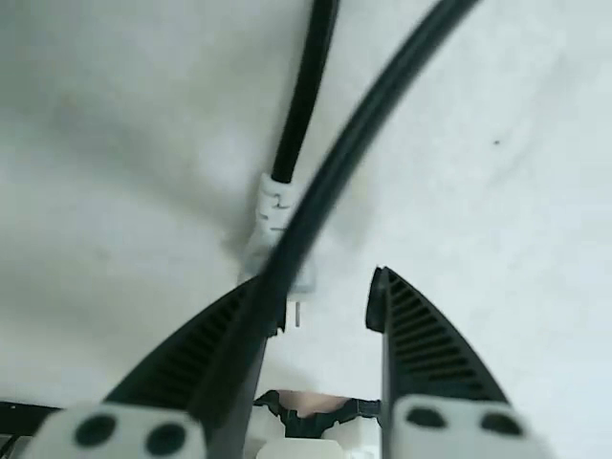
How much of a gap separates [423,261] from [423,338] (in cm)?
4.1

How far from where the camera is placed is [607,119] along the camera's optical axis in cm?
9.7

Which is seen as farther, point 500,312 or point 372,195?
point 500,312

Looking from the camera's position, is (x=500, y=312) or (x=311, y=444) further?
(x=311, y=444)

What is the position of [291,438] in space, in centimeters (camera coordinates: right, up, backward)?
(-0.4, -10.1, -20.4)

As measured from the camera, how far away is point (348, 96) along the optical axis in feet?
0.318

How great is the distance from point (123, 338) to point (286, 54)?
0.139 metres

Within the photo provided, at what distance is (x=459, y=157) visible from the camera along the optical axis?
0.350ft

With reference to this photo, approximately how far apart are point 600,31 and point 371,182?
56mm

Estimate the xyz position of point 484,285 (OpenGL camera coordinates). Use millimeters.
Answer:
(60, -20, -142)

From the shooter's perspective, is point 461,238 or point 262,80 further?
point 461,238

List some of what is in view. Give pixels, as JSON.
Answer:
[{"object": "black cord", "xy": [335, 172]}]

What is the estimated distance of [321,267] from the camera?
5.49 inches

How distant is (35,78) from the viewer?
0.098 metres

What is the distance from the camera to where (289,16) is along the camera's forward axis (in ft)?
0.281

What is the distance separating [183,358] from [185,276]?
0.055 metres

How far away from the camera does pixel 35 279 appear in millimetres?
152

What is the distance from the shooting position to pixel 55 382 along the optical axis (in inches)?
8.31
